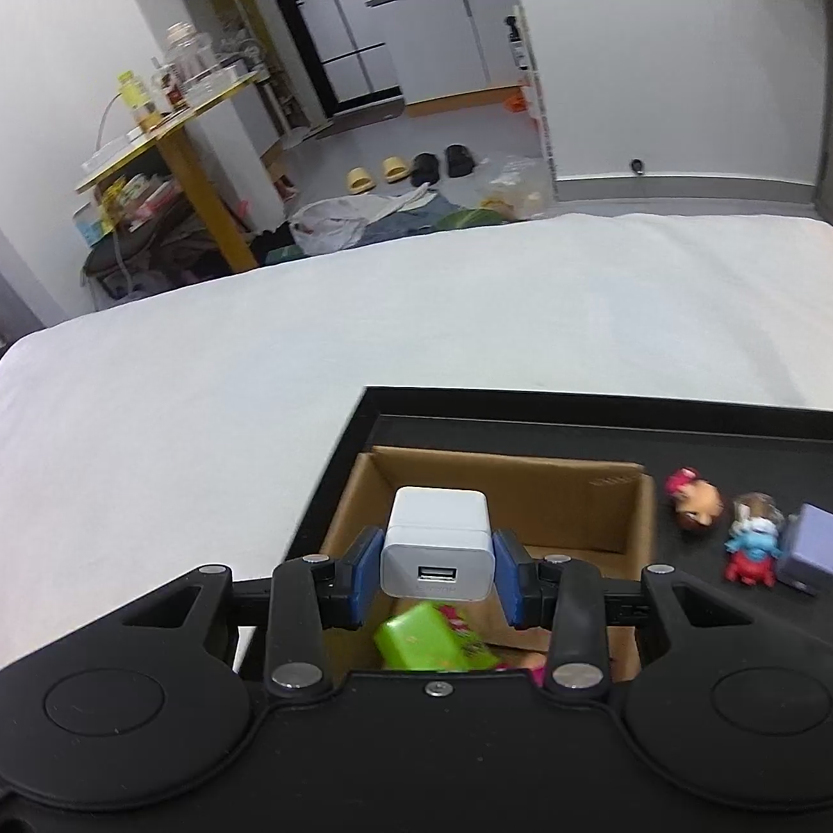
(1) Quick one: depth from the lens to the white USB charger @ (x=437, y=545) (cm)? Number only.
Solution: 11.9
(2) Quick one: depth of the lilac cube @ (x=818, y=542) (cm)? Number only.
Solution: 19.2
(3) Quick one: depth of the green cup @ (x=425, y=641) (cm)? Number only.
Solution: 19.9
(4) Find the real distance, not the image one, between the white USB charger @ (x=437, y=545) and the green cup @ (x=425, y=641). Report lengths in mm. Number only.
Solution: 105
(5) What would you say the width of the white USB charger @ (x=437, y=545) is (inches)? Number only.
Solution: 1.1
